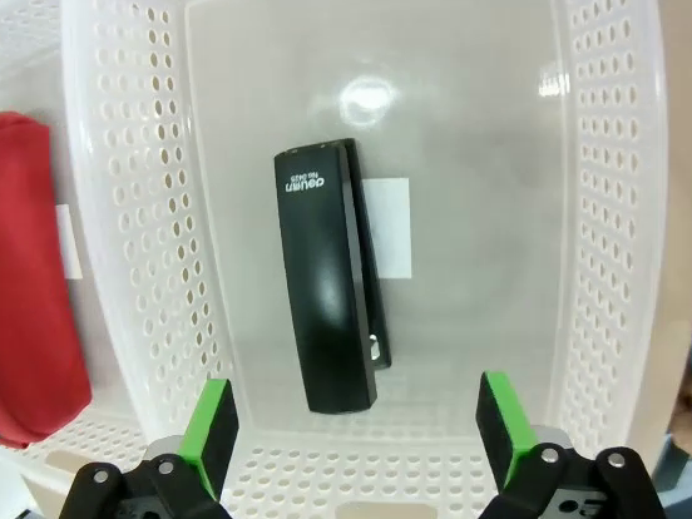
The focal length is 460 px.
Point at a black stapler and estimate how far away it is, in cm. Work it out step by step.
Pixel: (331, 290)
Edges: (310, 145), (353, 411)
Size in the image = √((353 - 310)² + (411 - 145)²) = 269 px
Real size ≈ 11.1 cm
Distance from the camera = focal length × real size / size in the image = 460 × 11.1 / 269 = 19.0 cm
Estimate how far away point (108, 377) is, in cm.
28.4
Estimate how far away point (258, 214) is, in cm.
22.9
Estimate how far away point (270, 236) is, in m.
0.23
